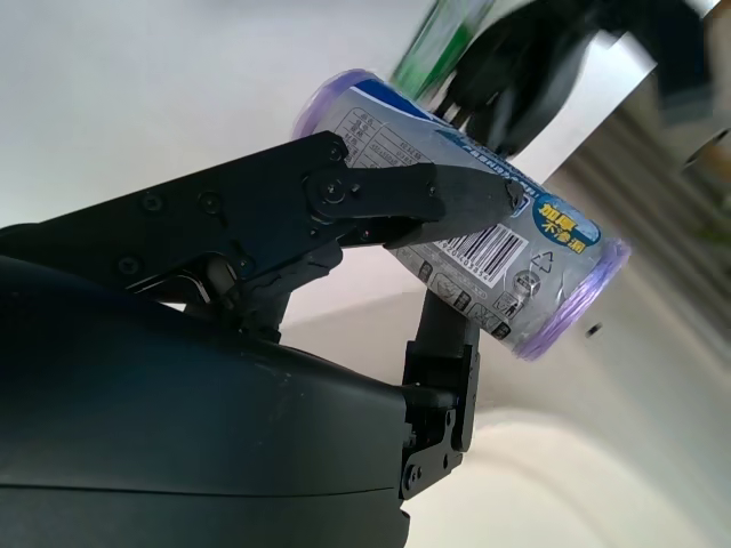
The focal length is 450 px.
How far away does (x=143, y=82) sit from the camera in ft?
0.905

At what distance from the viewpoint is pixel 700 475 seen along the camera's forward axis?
1244 millimetres

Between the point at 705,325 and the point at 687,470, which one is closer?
the point at 687,470

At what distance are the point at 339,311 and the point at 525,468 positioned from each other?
0.427m

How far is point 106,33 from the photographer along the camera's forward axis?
0.244 meters

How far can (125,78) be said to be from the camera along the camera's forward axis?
268 mm

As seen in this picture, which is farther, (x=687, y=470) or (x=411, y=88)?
(x=687, y=470)

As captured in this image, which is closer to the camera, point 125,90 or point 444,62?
point 125,90

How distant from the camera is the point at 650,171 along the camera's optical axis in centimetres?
209.4

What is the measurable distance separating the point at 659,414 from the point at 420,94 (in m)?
1.344

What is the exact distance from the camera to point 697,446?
1316mm

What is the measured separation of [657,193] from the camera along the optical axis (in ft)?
6.969

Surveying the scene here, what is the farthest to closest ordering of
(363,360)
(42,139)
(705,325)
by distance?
(705,325) > (363,360) > (42,139)

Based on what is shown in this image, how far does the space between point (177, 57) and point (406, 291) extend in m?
0.599

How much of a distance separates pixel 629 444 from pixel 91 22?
136.0 cm

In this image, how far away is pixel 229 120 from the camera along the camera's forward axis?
330 millimetres

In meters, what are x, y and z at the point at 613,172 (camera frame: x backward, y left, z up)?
(-2.112, -1.131, 0.485)

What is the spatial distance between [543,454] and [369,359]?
1.257ft

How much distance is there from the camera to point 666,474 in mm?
1182

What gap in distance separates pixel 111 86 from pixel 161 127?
4.2cm

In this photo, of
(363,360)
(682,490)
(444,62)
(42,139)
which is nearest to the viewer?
(42,139)

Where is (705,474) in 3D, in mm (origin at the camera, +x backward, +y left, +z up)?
(-1256, -932, -563)

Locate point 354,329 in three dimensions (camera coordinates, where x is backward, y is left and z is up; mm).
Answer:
(-731, 33, -88)
